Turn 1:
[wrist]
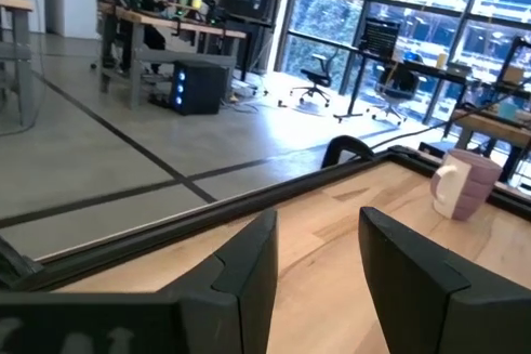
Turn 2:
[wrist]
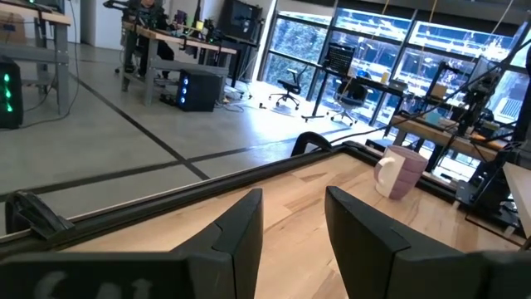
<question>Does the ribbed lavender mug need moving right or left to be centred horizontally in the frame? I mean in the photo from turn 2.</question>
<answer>left</answer>
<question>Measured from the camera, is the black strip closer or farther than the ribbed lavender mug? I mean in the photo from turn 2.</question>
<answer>farther</answer>
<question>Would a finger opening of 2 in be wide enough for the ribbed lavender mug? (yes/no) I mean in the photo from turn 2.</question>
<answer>no</answer>
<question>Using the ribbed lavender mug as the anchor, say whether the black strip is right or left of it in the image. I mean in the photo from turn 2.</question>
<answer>left</answer>
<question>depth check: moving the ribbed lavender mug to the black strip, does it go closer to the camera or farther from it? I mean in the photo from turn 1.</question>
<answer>farther</answer>
